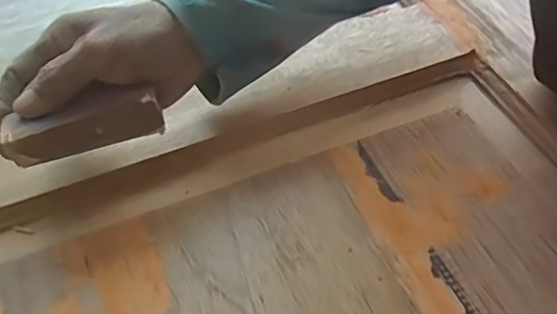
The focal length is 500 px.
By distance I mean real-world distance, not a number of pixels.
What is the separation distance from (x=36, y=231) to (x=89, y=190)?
4.6 cm

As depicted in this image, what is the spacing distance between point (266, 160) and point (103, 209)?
4.91 inches

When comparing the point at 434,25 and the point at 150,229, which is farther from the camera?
the point at 434,25

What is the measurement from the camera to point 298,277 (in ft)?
1.066

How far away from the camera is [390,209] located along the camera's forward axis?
35.5 centimetres

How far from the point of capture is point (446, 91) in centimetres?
42.6

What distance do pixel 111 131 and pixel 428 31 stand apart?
0.294 metres

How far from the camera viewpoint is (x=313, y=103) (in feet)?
1.347

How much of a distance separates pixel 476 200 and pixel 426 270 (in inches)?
2.68

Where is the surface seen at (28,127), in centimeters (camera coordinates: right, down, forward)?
(-15.6, -1.9, 31.2)

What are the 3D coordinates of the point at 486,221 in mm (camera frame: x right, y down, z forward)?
(141, 44, 347)

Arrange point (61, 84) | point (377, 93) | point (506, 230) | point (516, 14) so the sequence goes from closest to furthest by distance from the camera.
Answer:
point (61, 84), point (506, 230), point (377, 93), point (516, 14)

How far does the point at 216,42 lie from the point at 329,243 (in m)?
0.155

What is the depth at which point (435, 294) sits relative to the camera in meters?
0.315

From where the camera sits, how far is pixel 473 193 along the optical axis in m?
0.359

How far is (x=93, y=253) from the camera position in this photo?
34.3 cm

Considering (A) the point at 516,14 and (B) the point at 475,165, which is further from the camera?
(A) the point at 516,14

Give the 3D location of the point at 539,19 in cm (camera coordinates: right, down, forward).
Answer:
(16.3, -8.6, 31.6)

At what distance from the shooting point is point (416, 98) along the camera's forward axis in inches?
16.74

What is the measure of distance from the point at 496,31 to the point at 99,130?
0.350m

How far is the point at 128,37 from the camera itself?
305 millimetres

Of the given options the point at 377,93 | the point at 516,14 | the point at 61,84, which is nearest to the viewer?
the point at 61,84

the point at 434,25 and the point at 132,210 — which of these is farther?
the point at 434,25
